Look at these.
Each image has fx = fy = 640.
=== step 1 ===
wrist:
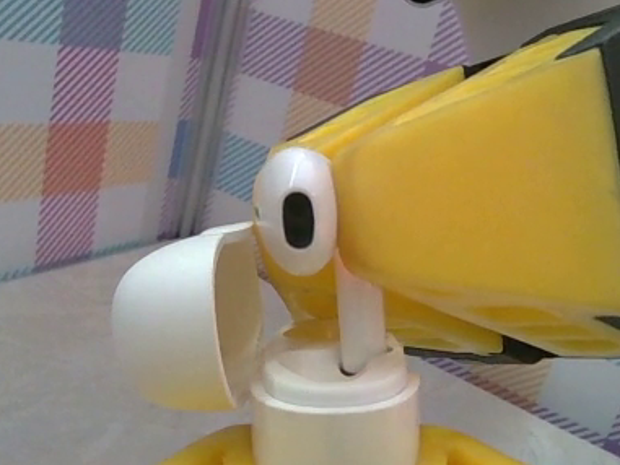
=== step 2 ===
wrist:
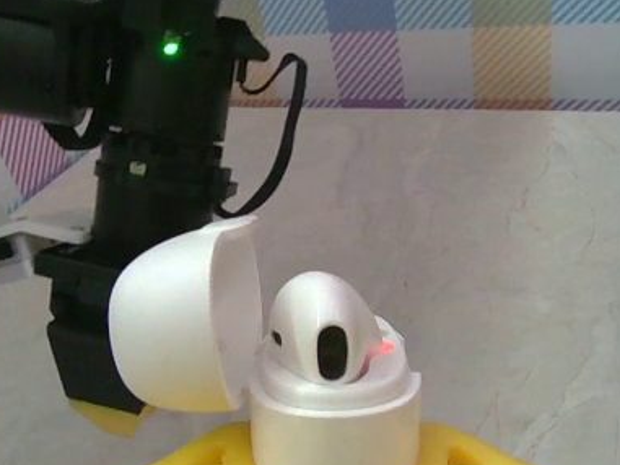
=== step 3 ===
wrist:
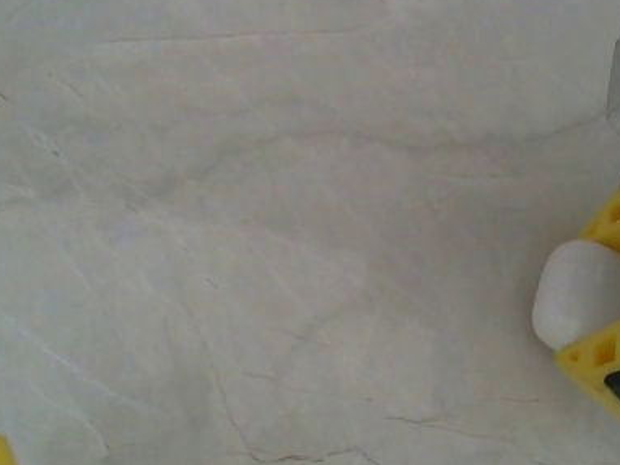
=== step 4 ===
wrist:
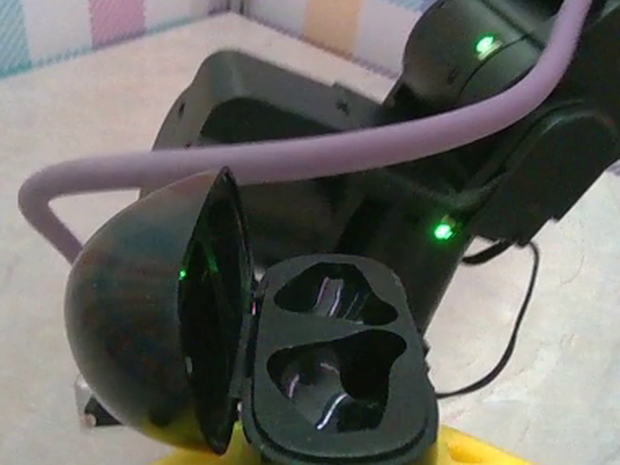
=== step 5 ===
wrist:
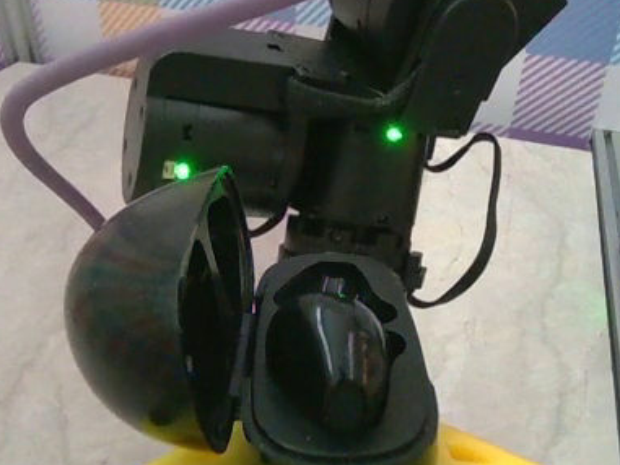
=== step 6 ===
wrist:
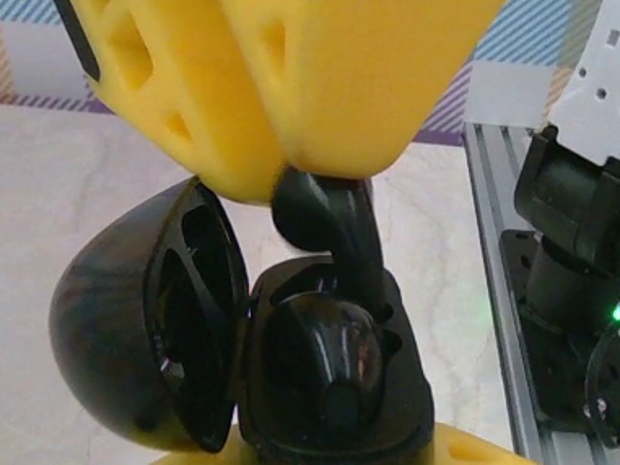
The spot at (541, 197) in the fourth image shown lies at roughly 21 centimetres from the camera.
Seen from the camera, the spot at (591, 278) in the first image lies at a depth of 7 centimetres.
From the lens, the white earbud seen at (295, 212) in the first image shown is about 7 centimetres away.
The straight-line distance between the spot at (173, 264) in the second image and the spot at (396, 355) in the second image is 3 centimetres.
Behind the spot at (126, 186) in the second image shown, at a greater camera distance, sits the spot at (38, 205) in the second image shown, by 43 centimetres.
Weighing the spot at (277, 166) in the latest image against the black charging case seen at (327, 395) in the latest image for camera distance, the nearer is the black charging case seen at (327, 395) in the latest image.
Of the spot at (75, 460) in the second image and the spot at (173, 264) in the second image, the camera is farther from the spot at (75, 460) in the second image.
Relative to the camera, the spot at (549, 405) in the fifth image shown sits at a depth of 39 centimetres.
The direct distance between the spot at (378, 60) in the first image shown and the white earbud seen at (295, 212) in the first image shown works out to 77 centimetres.
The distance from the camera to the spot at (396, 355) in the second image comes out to 7 centimetres.
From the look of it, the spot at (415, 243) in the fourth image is 23 centimetres from the camera.
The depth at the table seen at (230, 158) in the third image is 24 centimetres.
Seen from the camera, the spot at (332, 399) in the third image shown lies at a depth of 22 centimetres.
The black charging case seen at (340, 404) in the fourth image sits 7 centimetres from the camera.
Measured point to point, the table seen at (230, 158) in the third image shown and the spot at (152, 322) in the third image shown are 7 centimetres apart.
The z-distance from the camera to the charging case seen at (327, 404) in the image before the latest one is 6 centimetres.
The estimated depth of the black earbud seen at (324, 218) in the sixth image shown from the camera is 8 centimetres.
